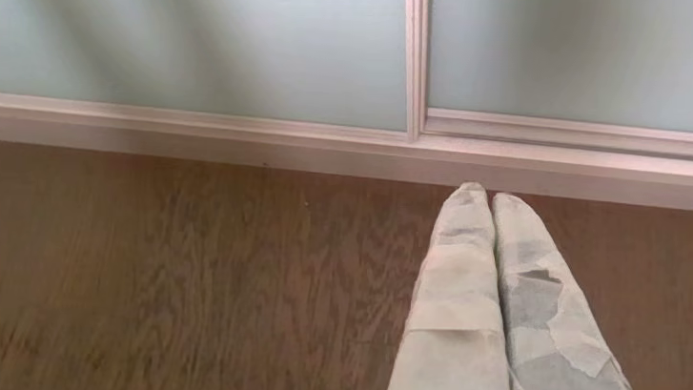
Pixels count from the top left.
The distance between the lens and point (117, 255) is 802 mm.
The segment joining point (142, 325) and point (450, 73) has a length of 460 mm.
Point (450, 73) is at a depth of 648 mm.
When point (683, 112) and point (628, 236) are compared by camera distance, the farther is point (628, 236).
The estimated distance from point (628, 236) to point (117, 255) is 649 mm.
The distance separating point (15, 21) and point (238, 236) is roughly 325 mm.
Point (238, 236) lies at roughly 801 mm from the camera.
The distance between the camera and point (15, 21) comes out to 701 mm.
